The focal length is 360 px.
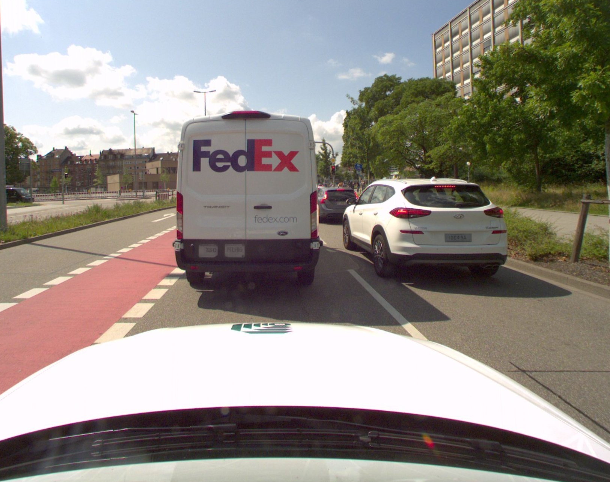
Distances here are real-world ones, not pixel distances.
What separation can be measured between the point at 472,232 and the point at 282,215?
2.95m

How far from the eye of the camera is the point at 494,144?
55.6 feet

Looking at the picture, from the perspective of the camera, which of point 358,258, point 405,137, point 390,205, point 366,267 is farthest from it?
point 405,137

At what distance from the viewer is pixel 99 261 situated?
722cm

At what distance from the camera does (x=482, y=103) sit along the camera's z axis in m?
17.7

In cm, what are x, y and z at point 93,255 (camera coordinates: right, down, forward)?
(-480, 34, 780)

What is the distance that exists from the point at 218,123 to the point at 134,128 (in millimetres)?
51648

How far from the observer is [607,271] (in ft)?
19.8

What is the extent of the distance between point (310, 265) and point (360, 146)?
15.9 metres

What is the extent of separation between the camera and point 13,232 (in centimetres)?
921

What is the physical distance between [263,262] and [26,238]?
27.5 ft

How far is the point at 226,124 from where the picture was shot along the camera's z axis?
4.73m

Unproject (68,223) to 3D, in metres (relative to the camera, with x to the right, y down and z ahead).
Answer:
(-8.32, -0.55, 11.83)

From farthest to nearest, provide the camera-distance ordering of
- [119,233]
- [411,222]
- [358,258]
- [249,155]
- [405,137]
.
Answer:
[405,137] > [119,233] > [358,258] > [411,222] > [249,155]

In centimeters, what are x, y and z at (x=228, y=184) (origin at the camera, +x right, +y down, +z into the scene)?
(-105, -74, 477)

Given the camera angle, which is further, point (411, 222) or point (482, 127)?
point (482, 127)

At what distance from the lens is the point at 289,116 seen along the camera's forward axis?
4856mm

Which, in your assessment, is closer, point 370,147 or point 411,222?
point 411,222

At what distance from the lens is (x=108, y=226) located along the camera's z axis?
13.1 metres

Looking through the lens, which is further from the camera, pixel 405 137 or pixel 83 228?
pixel 405 137

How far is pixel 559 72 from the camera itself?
6.07 m

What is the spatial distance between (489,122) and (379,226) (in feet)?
47.9

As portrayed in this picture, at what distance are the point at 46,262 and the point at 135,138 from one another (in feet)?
159
